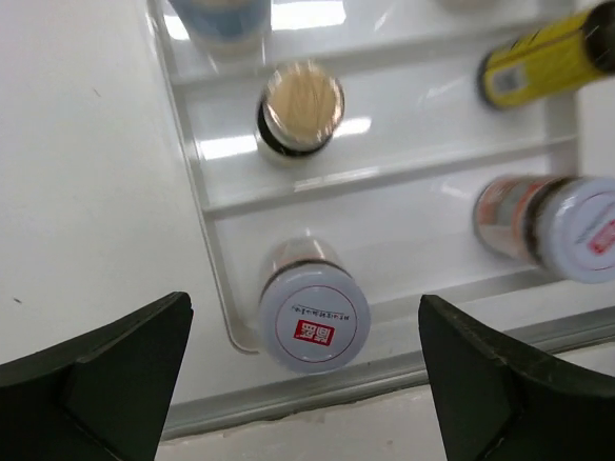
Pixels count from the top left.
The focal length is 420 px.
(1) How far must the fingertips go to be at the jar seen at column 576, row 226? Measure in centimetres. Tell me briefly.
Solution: roughly 17.2 cm
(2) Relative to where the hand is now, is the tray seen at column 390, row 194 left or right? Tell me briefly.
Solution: Looks like right.
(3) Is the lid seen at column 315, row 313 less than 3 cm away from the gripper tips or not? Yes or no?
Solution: no
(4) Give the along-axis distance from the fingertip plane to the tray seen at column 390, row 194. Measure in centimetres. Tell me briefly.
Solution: Around 15.1 cm forward.
